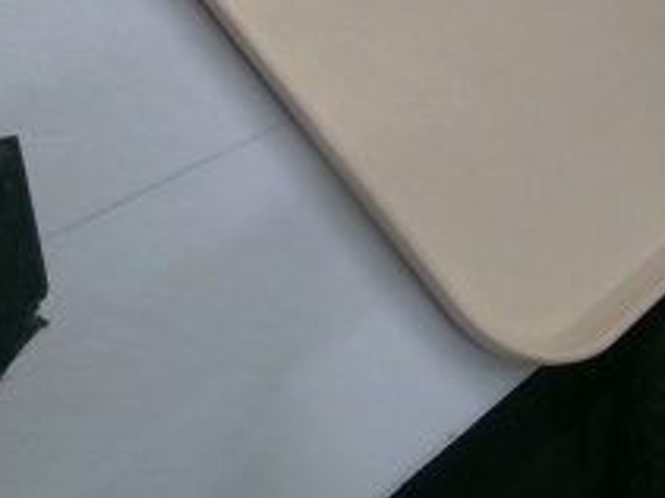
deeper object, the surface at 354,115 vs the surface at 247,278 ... surface at 354,115
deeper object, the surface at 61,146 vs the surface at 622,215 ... surface at 622,215
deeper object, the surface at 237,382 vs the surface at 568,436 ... surface at 568,436
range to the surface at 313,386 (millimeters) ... 184
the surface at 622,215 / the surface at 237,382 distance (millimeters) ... 145
